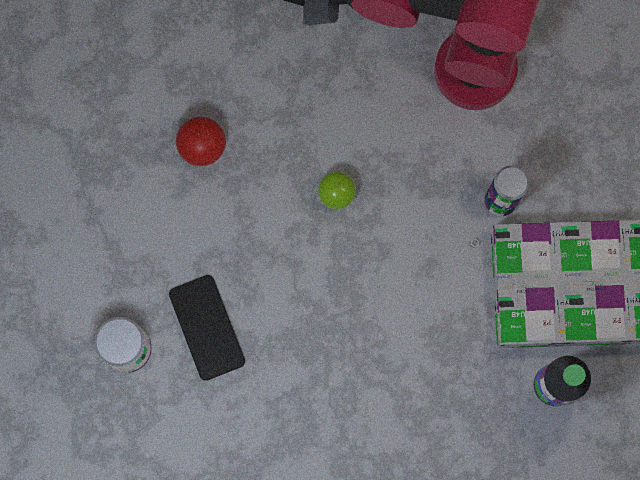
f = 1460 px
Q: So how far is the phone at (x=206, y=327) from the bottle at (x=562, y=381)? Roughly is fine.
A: The segment joining the phone at (x=206, y=327) and the bottle at (x=562, y=381) has a length of 0.6 m.
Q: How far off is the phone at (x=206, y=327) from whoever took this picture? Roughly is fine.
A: Relative to the camera, the phone at (x=206, y=327) sits at a depth of 2.3 m.
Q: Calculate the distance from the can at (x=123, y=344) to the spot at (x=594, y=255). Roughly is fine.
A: The real-world distance between the can at (x=123, y=344) and the spot at (x=594, y=255) is approximately 0.7 m.
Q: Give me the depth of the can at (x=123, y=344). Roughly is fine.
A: The distance between the lens and the can at (x=123, y=344) is 2.2 m.
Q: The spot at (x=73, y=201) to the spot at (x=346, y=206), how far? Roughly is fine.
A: The spot at (x=73, y=201) and the spot at (x=346, y=206) are 0.4 m apart.
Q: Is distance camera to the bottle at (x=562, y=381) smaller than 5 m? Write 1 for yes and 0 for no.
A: 1
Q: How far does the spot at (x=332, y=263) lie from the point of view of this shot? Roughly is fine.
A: The spot at (x=332, y=263) lies at roughly 2.3 m from the camera.
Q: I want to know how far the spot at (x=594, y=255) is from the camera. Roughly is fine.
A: The distance from the camera to the spot at (x=594, y=255) is 2.3 m.
